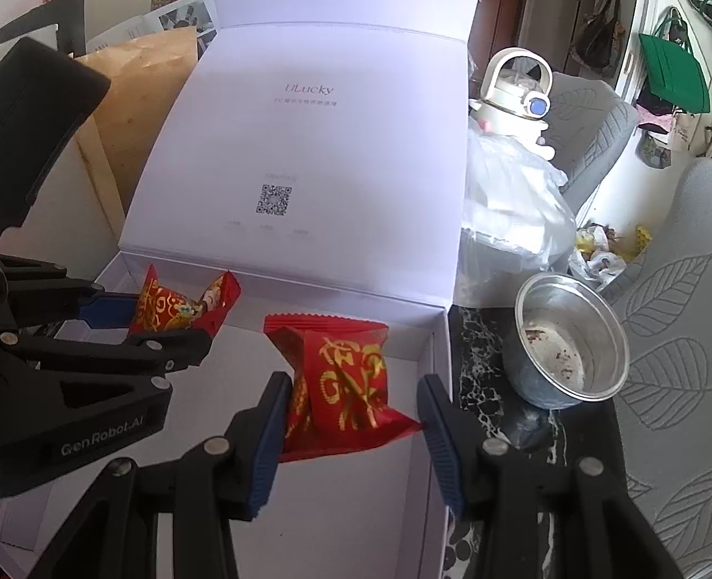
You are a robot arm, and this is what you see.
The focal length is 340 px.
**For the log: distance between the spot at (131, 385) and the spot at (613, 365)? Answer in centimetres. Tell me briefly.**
It comes to 26.5 centimeters.

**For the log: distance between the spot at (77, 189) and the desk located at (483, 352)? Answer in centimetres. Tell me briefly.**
It comes to 35.8 centimeters.

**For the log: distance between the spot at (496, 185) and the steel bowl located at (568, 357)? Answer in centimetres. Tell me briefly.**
It comes to 14.6 centimeters.

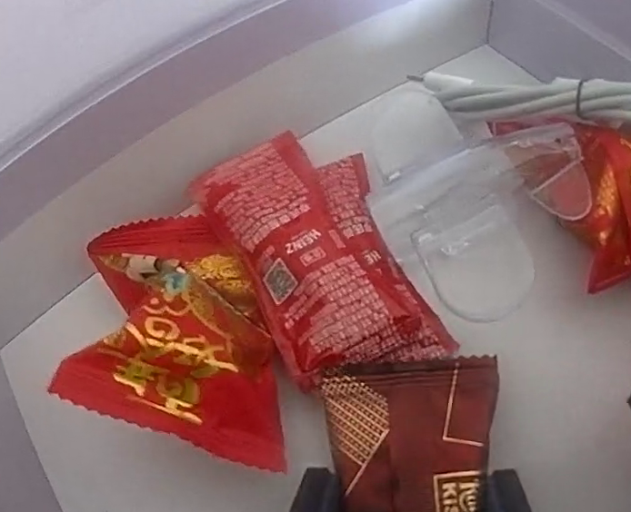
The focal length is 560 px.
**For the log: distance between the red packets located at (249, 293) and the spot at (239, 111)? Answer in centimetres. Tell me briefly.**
It comes to 5.6 centimeters.

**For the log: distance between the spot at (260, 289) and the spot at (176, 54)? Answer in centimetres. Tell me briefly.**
It comes to 6.6 centimeters.

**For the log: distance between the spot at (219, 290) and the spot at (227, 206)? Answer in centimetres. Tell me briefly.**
It comes to 2.4 centimeters.

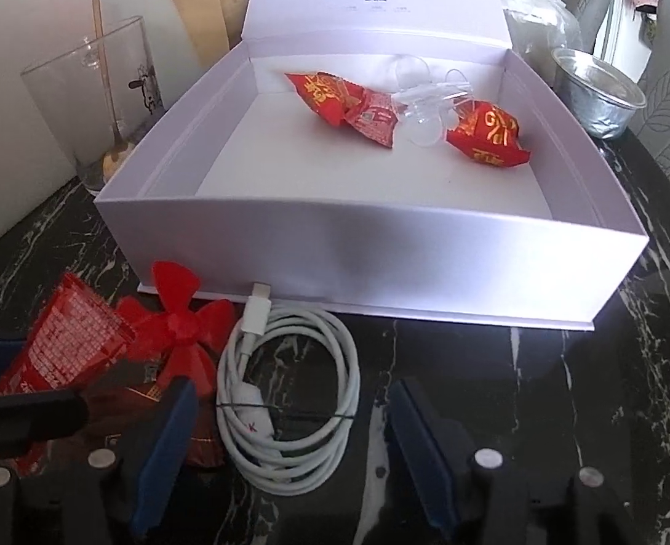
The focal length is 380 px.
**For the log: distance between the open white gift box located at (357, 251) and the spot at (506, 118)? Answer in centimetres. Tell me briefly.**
It comes to 15.3 centimeters.

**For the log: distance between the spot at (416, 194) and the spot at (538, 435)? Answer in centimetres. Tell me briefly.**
It comes to 13.7 centimeters.

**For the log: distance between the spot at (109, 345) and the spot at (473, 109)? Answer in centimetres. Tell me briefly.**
It comes to 23.4 centimeters.

